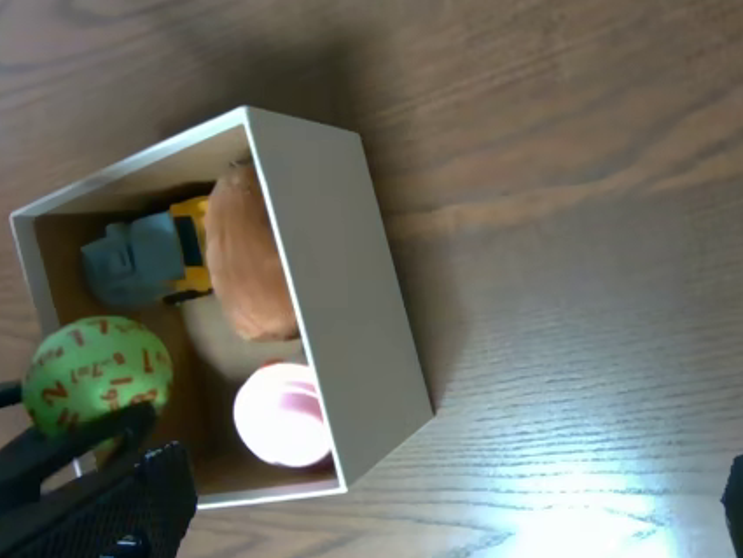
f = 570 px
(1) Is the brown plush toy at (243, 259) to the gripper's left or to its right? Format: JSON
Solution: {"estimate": "left"}
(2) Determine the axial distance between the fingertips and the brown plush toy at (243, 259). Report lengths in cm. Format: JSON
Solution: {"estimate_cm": 19.9}
